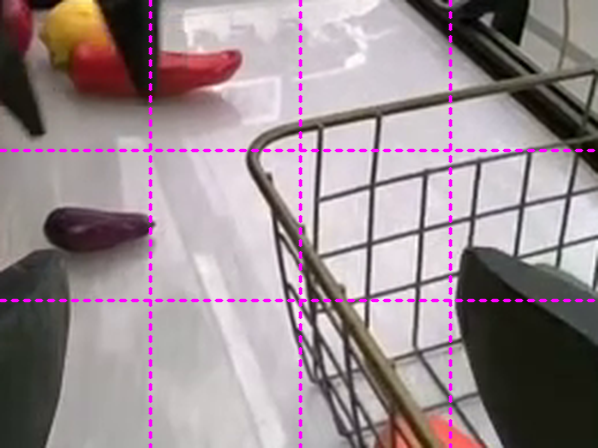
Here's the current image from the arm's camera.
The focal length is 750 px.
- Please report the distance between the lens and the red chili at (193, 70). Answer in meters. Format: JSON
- {"value_m": 0.519}
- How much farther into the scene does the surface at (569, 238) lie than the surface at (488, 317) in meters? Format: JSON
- {"value_m": 0.338}
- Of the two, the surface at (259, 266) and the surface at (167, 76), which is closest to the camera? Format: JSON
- {"value": "surface at (259, 266)"}
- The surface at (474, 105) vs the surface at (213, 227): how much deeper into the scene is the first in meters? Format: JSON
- {"value_m": 0.116}
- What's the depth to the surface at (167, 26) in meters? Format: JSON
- {"value_m": 0.625}
